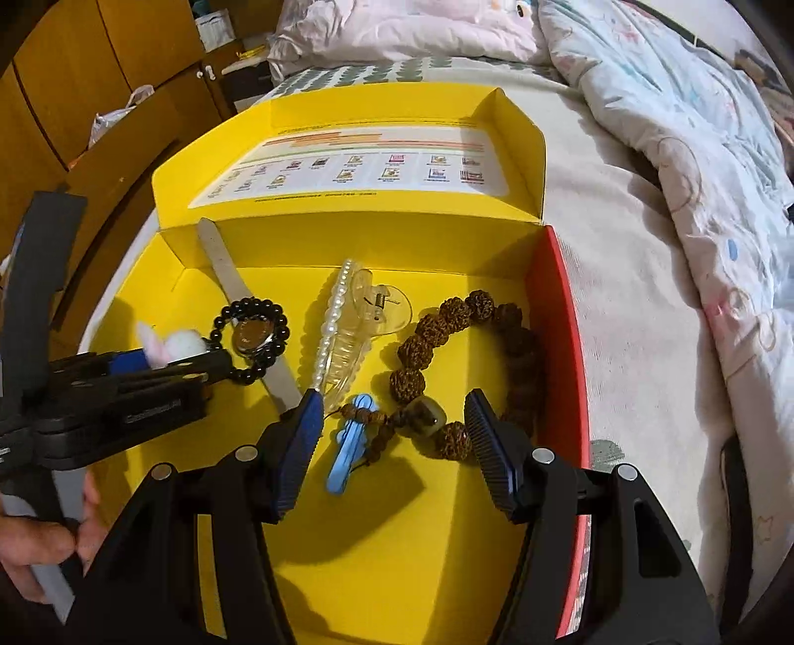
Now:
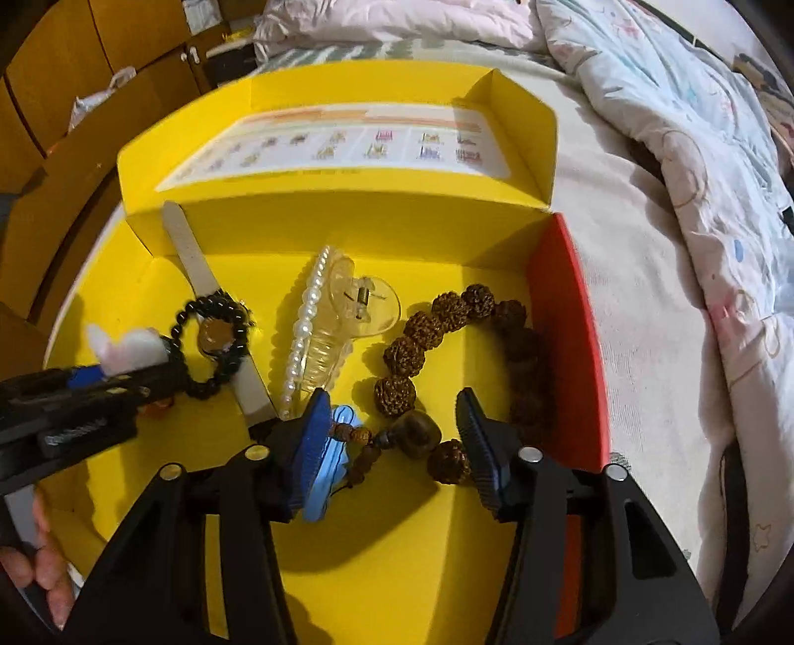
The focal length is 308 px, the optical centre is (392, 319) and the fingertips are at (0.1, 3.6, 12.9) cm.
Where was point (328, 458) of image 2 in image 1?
[349, 438]
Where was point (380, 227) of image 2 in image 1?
[395, 242]
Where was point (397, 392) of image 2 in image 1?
[409, 381]
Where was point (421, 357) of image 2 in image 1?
[429, 353]
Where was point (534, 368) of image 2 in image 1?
[530, 365]
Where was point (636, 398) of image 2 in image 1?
[630, 392]
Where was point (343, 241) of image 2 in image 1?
[362, 254]
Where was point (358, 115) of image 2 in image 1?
[372, 139]
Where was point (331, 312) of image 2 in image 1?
[353, 315]
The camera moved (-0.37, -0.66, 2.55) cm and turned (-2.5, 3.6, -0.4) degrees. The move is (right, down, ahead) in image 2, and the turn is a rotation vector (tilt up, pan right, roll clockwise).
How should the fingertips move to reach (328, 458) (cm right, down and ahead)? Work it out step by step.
Match in image 1: (349, 438)
Lens distortion: too large to triangulate
Estimated depth: about 12.3 cm
Right of the camera: about -2.8 cm
Down from the camera: about 6.1 cm
Offset = (right, down, depth) - fingertips = (-2.8, 6.1, 12.3) - (0.1, 3.6, 12.9) = (-2.9, 2.5, -0.6) cm
Is that point where the fingertips would close? no
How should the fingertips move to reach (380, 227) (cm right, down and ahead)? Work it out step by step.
Match in image 1: (395, 242)
Lens distortion: small
Corrected for the turn = (395, 242) rotated by (2.5, -3.6, 0.4) degrees = (376, 227)
Disparity in x = 376 - 380 = -4 px, too small to triangulate
Estimated depth: about 17.6 cm
Right of the camera = (x - centre x) * depth / focal length = (380 - 392) * 17.6 / 308 = -0.7 cm
Down from the camera = (y - centre y) * depth / focal length = (227 - 319) * 17.6 / 308 = -5.3 cm
Offset = (right, down, depth) - fingertips = (-0.7, -5.3, 17.6) - (0.1, 3.6, 12.9) = (-0.8, -8.9, 4.7) cm
Is that point where the fingertips would close? no
